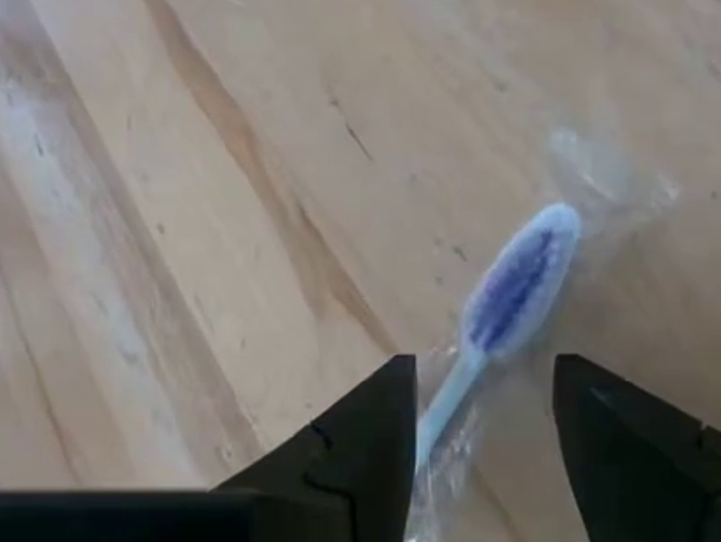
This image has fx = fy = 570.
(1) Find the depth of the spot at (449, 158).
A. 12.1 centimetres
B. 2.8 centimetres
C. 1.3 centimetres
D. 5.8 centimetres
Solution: A
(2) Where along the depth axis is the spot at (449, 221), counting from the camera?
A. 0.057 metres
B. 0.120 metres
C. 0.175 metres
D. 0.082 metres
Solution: B
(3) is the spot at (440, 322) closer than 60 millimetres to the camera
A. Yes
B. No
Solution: B
